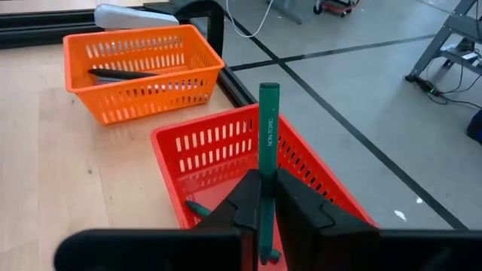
1. Is the orange bin near 169,52's width under 0.06 meters?
Nope.
